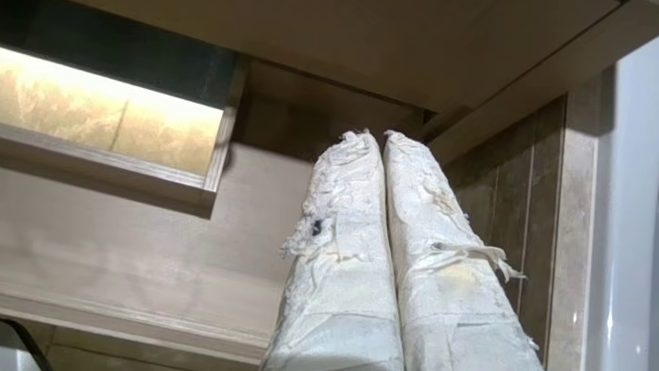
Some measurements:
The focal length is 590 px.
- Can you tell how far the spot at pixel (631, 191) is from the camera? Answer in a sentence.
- It's 49.5 cm away.
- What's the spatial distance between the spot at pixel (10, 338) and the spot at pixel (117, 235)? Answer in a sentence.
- That's roughly 18.1 cm.
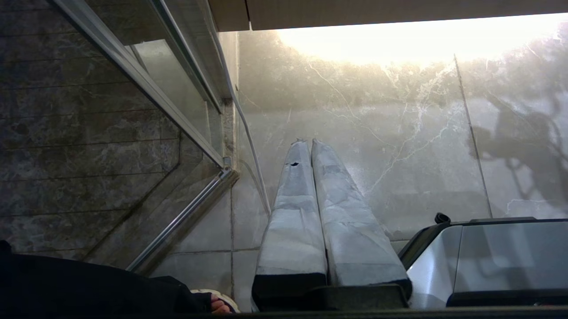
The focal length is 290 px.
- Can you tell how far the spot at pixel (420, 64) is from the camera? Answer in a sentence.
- It's 67.4 cm away.
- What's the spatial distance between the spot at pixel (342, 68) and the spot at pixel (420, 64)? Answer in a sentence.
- That's roughly 18.5 cm.
